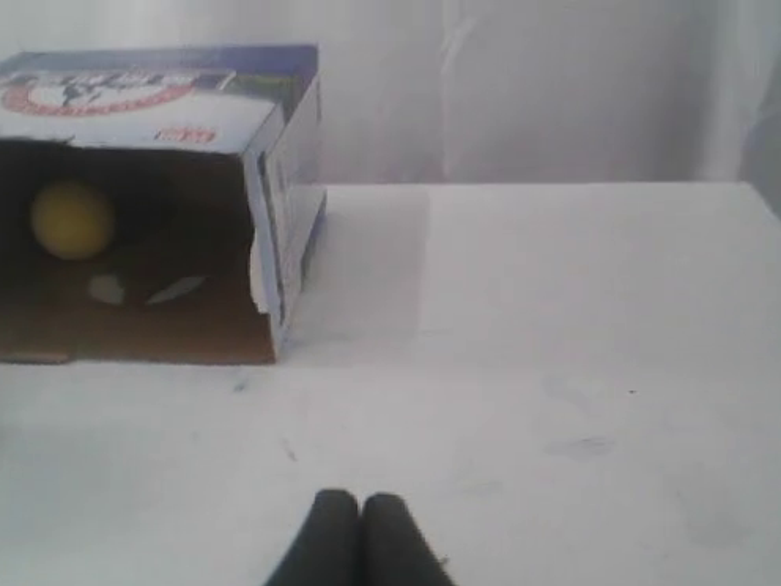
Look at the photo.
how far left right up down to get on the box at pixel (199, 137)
left by 80 millimetres, up by 31 millimetres
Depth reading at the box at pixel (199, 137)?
about 408 millimetres
